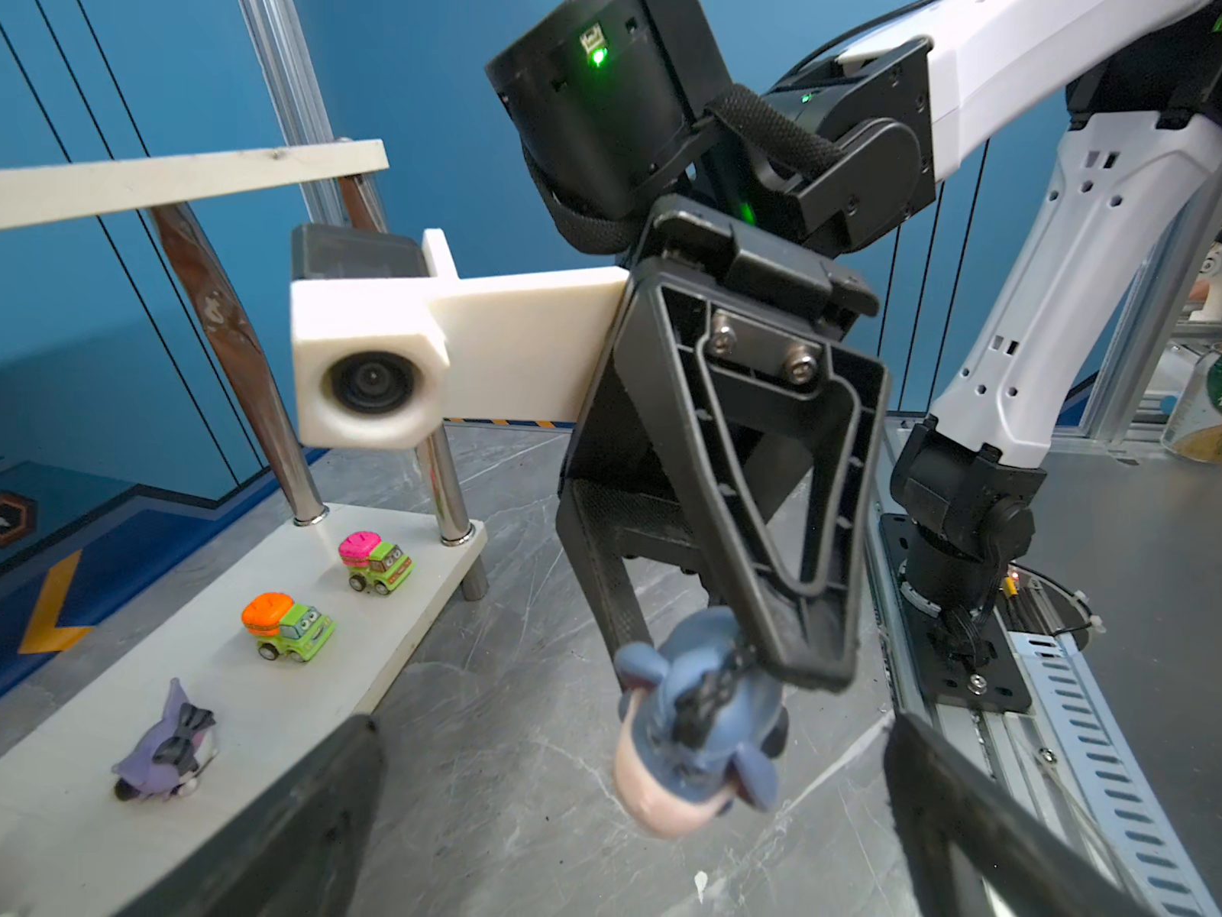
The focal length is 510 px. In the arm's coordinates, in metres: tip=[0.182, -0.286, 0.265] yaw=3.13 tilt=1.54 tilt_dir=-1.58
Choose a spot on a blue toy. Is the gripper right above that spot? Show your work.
Blue toy: at (706, 720)
Where the gripper would land: (637, 740)
Gap right in the image: about 0.012 m
Gap up in the image: about -0.011 m (measured parallel to the ground, though from here the point appears above the landing spot)
Image right, in the arm's axes = (cos(yaw), sin(yaw)) = (cos(3.13), sin(3.13)) = (-1.000, 0.012)
Image up, in the arm's axes = (-sin(yaw), cos(yaw)) = (-0.012, -1.000)
Move = gap right * image right + gap up * image up = 0.012 * (-1.000, 0.012) + (-0.011) * (-0.012, -1.000) = (-0.012, 0.011) m
Goal = tip + move = (0.182, -0.286) + (-0.012, 0.011) = (0.170, -0.275) m
Distance to move = sqrt((-0.012)^2 + 0.011^2) = 0.016 m
Lined up (within 0.02 m)? 0.016 < 0.02, so yes
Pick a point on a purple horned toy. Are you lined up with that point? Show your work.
Purple horned toy: at (176, 750)
Where the gripper would land: (637, 740)
Gap right in the image: about -0.254 m
Gap up in the image: about 0.105 m
Image right, in the arm's axes = (cos(yaw), sin(yaw)) = (cos(3.13), sin(3.13)) = (-1.000, 0.012)
Image up, in the arm's axes = (-sin(yaw), cos(yaw)) = (-0.012, -1.000)
Move = gap right * image right + gap up * image up = -0.254 * (-1.000, 0.012) + 0.105 * (-0.012, -1.000) = (0.253, -0.108) m
Goal = tip + move = (0.182, -0.286) + (0.253, -0.108) = (0.435, -0.394) m
Distance to move = sqrt(0.253^2 + (-0.108)^2) = 0.275 m
Lined up (within 0.02 m)? 0.275 >= 0.02, so no
